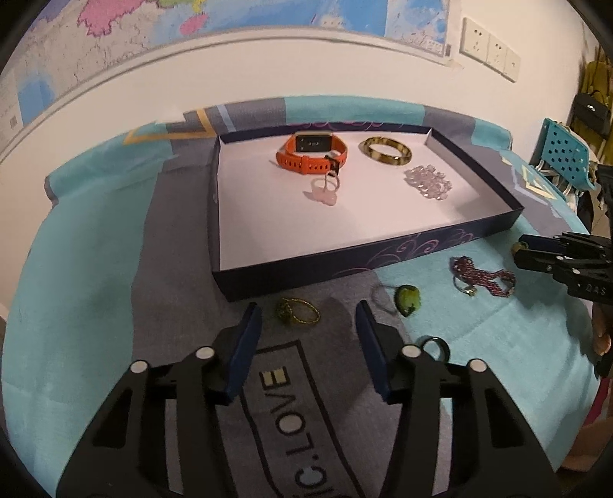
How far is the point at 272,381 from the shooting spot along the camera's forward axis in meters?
0.11

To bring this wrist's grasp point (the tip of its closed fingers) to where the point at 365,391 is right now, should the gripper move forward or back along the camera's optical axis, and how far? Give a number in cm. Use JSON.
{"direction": "back", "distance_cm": 2.5}

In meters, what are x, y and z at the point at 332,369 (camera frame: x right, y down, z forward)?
(0.013, 0.066, 0.114)

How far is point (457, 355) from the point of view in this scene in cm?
11.6

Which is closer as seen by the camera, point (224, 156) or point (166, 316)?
point (166, 316)

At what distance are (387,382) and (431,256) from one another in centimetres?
13.0

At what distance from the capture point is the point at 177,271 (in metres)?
0.15

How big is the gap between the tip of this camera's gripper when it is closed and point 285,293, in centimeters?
2.0

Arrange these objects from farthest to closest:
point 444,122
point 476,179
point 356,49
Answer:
point 444,122, point 356,49, point 476,179

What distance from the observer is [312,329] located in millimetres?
129

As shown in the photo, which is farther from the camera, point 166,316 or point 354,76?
point 354,76

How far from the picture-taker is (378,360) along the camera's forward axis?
76 millimetres

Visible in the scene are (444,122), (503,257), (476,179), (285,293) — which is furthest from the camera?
(444,122)

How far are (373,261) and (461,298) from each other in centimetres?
7.5

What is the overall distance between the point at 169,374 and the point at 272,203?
0.15 metres

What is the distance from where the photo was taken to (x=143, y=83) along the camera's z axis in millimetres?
205

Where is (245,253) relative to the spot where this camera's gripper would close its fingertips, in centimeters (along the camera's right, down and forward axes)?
(-4.3, -3.0, 2.9)

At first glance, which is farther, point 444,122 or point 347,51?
point 444,122

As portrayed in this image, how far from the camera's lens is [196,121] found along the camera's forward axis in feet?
0.86

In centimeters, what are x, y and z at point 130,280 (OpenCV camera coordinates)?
(-13.3, 2.5, 13.9)

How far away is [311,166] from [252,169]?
0.203ft

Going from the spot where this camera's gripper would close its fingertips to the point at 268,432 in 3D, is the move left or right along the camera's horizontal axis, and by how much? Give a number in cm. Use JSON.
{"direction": "left", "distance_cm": 1.9}

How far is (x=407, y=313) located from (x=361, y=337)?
46 mm

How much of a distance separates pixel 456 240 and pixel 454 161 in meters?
0.17

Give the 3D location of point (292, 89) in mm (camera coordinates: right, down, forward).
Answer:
(-23, -229, 287)

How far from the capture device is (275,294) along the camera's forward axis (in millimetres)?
142

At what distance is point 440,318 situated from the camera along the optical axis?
0.438 ft
